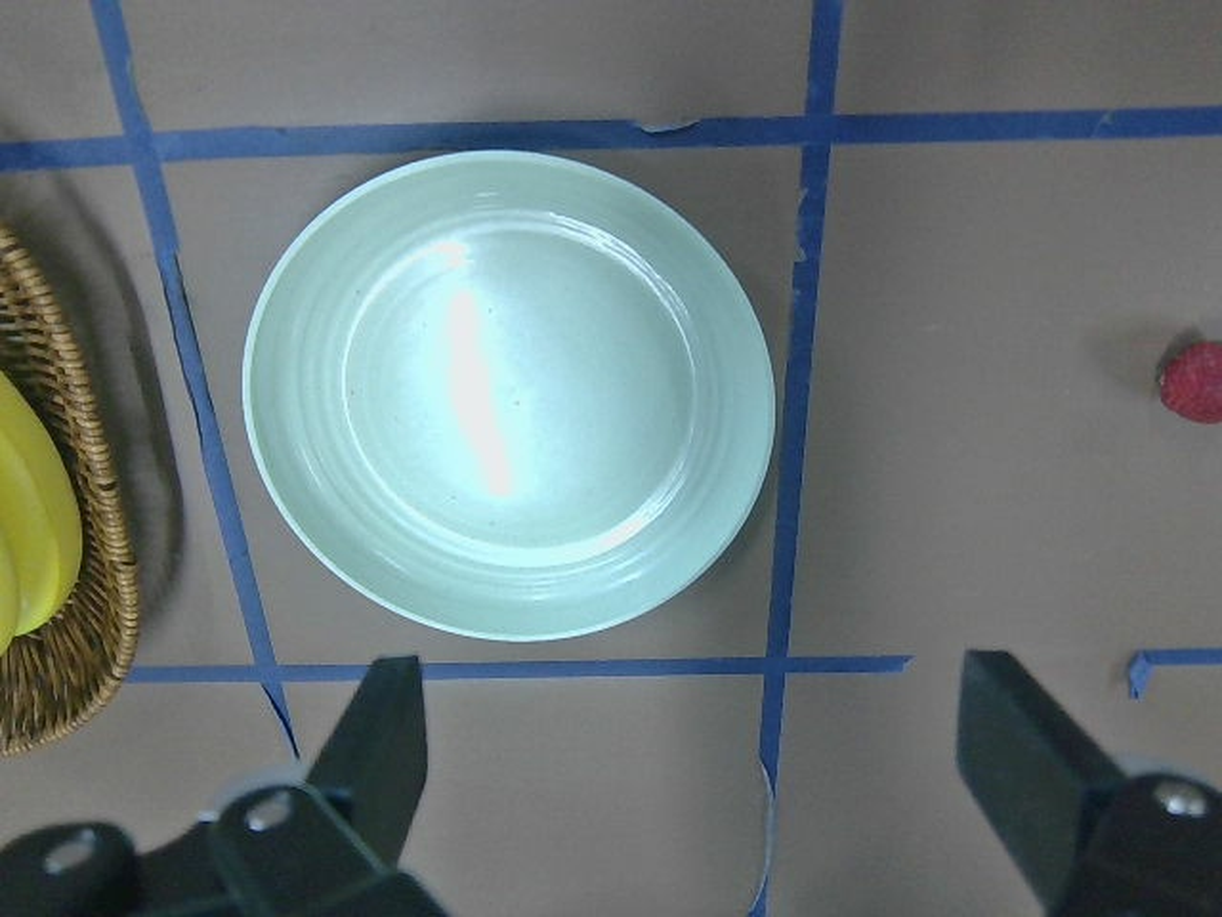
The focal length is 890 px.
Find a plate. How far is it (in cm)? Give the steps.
Pixel: (506, 371)
Edge pixels: (243, 395), (772, 395)
Apparent size = 772 - 243 = 529 px
Actual size: about 19.3 cm
Depth = focal length * actual size / apparent size = 890 * 19.3 / 529 = 32.5 cm
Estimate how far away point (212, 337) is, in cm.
34.1
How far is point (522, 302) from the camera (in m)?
0.33
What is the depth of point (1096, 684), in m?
0.42
